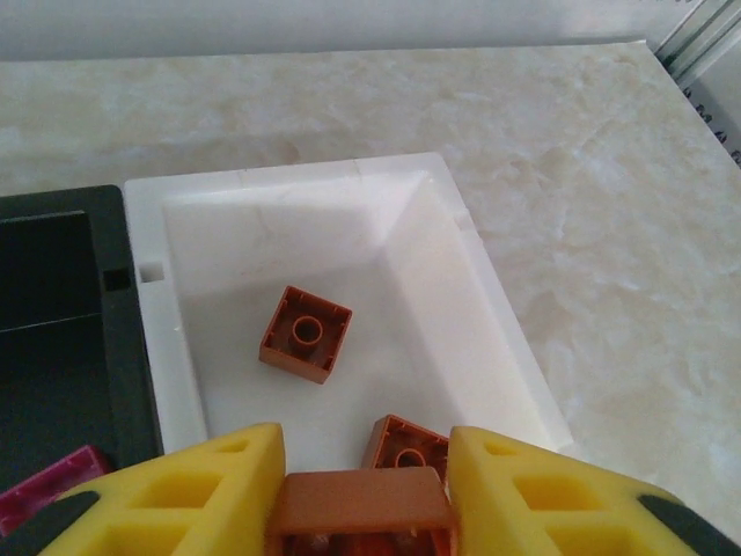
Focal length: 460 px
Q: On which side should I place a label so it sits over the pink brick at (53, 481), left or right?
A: Left
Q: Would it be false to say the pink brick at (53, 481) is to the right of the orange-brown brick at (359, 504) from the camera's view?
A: Yes
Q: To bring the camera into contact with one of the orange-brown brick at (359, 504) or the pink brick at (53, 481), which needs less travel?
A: The orange-brown brick
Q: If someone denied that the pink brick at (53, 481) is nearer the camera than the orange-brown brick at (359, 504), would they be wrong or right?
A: Right
